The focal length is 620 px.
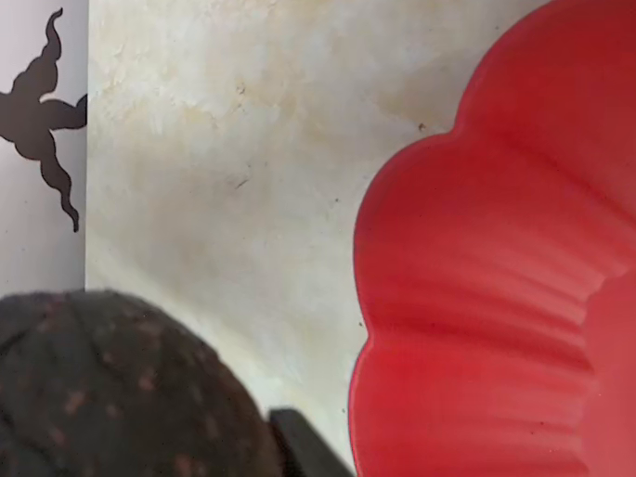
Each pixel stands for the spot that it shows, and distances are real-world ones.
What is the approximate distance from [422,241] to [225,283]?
210 millimetres

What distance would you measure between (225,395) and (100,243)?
594 mm

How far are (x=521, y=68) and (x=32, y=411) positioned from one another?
200 mm

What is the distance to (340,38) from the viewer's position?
35.3cm

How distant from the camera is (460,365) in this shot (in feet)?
0.957

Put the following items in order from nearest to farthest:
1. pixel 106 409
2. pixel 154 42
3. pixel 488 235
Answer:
pixel 106 409 < pixel 488 235 < pixel 154 42

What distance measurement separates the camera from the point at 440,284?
28.8 cm

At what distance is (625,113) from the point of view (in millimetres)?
231

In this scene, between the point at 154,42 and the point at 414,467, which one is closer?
the point at 414,467

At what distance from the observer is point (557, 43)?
22.1 centimetres

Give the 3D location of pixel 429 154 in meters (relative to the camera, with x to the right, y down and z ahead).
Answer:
(0.037, -0.030, 0.259)

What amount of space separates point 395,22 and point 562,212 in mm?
112

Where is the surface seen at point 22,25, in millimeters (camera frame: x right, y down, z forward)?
(-323, -220, 633)

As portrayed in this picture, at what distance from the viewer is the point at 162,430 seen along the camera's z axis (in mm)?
75

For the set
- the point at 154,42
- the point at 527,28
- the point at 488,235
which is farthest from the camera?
the point at 154,42

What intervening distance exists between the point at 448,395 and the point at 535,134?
0.103 meters

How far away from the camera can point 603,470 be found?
28.7 cm

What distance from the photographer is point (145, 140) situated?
53.9 cm

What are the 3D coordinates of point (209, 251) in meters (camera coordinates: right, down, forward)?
(-0.079, 0.010, 0.475)

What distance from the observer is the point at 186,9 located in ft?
1.534

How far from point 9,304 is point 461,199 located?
21.2 centimetres

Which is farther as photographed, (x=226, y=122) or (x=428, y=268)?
(x=226, y=122)

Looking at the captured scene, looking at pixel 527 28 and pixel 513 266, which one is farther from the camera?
pixel 513 266
